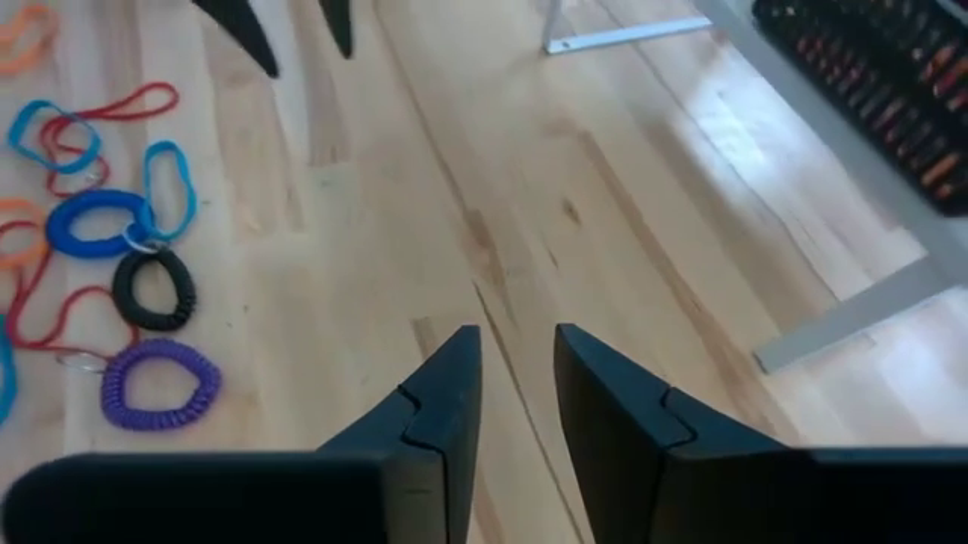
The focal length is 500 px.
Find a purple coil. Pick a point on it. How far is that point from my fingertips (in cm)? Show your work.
Where the fingertips would meet: at (528, 352), depth: about 10.9 cm
Purple coil: at (136, 420), depth: about 24.1 cm
Forward = object depth - fingertip depth = 24.1 - 10.9 = 13.2 cm
Right of the fingertips: about -18.0 cm
Down from the fingertips: about 5.7 cm
Total distance = sqrt(forward^2 + right^2 + down^2) = sqrt(13.2^2 + (-18.0)^2 + 5.7^2) = 23.0 cm
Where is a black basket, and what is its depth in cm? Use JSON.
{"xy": [879, 50], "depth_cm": 18.1}
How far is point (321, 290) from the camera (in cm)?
29.2
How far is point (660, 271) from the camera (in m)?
0.325
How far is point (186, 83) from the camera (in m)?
0.360
